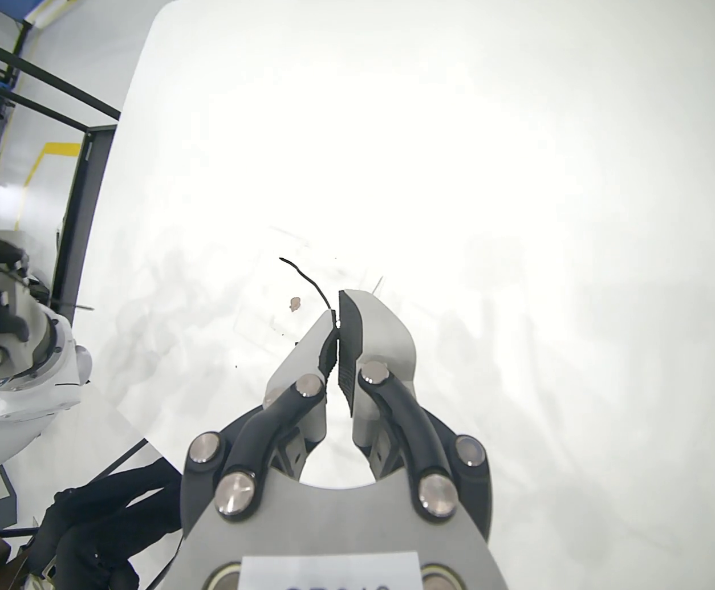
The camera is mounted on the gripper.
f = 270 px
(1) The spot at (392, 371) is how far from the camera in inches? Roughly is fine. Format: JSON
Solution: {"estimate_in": 3}
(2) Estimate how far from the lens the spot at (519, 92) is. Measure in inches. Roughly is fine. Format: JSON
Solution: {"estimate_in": 8}
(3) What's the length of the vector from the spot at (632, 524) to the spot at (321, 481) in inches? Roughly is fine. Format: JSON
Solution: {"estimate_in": 9}
